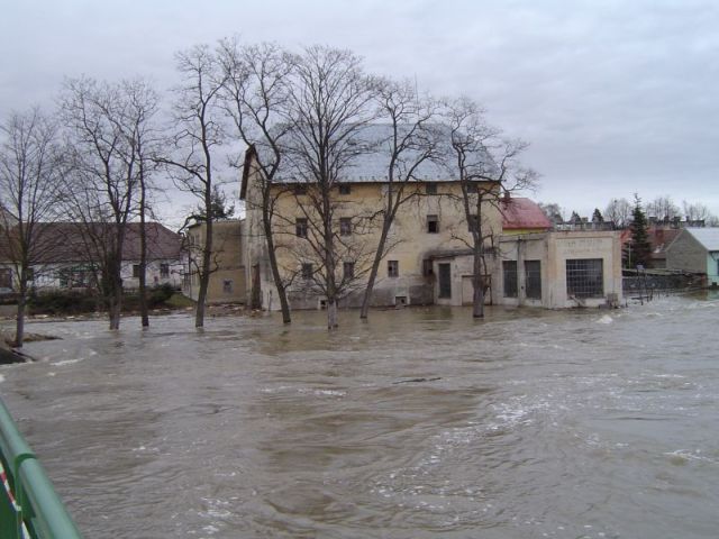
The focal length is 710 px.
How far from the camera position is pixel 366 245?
2089 inches

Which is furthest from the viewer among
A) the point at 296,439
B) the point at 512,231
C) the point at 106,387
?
the point at 512,231

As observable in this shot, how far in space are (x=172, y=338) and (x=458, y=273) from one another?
78.3 feet

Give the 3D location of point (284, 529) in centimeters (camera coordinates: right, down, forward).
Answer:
(-78, 272, 746)

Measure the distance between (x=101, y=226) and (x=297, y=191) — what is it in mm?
12190

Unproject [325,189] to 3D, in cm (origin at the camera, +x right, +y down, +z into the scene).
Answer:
(-185, -434, 3859)

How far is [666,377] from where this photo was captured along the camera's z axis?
1664cm

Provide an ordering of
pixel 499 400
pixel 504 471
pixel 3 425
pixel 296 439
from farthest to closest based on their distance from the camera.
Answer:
pixel 499 400, pixel 296 439, pixel 504 471, pixel 3 425

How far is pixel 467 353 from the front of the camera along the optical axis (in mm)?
22859

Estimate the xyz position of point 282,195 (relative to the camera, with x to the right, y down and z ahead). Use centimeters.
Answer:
(-556, -531, 5156)

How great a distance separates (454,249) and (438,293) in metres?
3.54

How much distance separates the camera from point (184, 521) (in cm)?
774

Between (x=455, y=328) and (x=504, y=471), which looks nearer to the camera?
(x=504, y=471)

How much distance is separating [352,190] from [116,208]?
801 inches

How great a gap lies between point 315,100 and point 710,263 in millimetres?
56003

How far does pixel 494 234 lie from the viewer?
177ft

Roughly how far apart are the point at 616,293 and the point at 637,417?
3367 cm

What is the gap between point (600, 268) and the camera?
4428 cm

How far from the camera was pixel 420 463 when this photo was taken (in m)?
9.73

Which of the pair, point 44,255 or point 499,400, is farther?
point 44,255

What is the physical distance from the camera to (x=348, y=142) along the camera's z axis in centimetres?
3944

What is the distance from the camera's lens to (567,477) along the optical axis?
8945 millimetres

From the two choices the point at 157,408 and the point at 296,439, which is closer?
the point at 296,439
